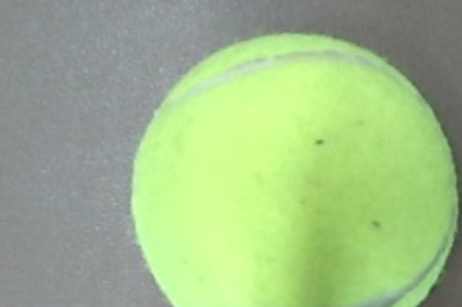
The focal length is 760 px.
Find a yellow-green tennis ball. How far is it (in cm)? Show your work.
Location: (295, 209)
Opposite edges: (132, 196), (455, 196)
Apparent size = 455 - 132 = 323 px
Real size ~ 6.5 cm
Depth = focal length * real size / apparent size = 760 * 6.5 / 323 = 15.3 cm
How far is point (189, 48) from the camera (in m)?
0.182
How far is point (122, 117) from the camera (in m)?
0.185
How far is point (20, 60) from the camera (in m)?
0.183
